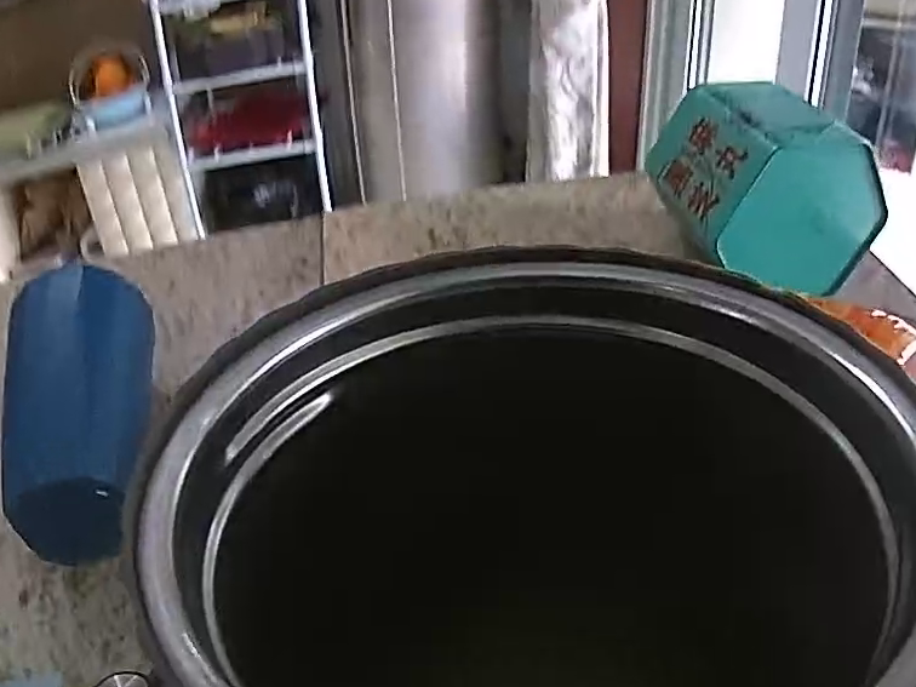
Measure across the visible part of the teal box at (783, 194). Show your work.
Real span ≈ 12.3 cm
Endpoints: (670, 119), (866, 250)
Span in the image = √((866 − 670)² + (250 − 119)²) = 236 px
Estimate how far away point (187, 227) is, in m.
1.56
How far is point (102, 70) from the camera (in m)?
1.38
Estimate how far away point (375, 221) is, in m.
0.44
